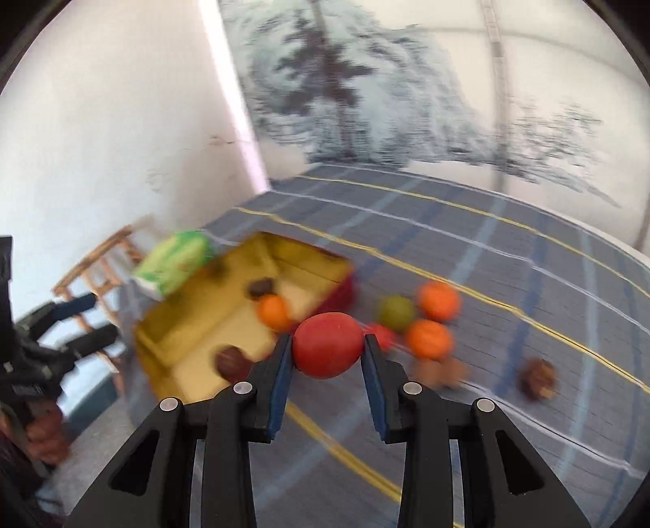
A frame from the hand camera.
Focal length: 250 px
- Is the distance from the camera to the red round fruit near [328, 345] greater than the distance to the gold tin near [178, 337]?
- no
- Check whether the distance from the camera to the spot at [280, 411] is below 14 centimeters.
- yes
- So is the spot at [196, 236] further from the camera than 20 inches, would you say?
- no
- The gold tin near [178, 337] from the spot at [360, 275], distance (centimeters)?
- I'd say 25.5 centimeters.
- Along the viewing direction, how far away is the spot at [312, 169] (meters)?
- It's roughly 0.742 meters from the lens.
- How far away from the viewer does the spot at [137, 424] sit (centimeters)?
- 18.4 centimeters.
